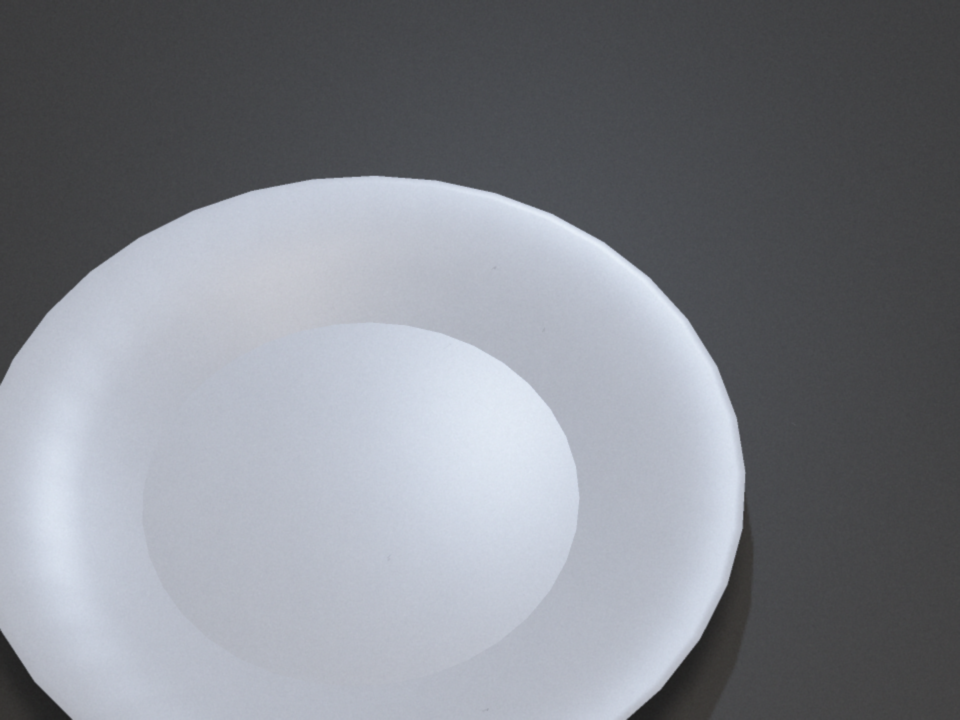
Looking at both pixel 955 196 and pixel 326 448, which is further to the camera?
pixel 955 196

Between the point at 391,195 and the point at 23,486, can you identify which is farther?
the point at 391,195

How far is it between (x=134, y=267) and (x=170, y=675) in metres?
0.148

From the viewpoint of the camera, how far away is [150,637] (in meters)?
0.774

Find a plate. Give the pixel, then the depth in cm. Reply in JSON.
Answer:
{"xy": [364, 468], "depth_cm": 81.5}

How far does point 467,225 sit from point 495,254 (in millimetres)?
14

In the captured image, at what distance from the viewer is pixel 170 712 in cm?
75.3

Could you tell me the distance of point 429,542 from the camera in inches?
31.45

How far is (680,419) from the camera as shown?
813 mm

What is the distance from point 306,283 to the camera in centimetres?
85.3

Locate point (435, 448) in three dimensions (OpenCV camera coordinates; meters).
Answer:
(-0.014, 0.028, 0.820)

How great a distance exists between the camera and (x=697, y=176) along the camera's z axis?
0.892 meters

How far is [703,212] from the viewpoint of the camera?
0.882 metres

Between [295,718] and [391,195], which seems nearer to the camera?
[295,718]

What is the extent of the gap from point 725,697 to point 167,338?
21.2 centimetres

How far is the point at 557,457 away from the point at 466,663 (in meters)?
0.079

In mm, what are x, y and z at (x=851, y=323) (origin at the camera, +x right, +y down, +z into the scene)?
(120, -12, 854)

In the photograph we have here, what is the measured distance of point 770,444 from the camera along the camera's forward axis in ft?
2.707
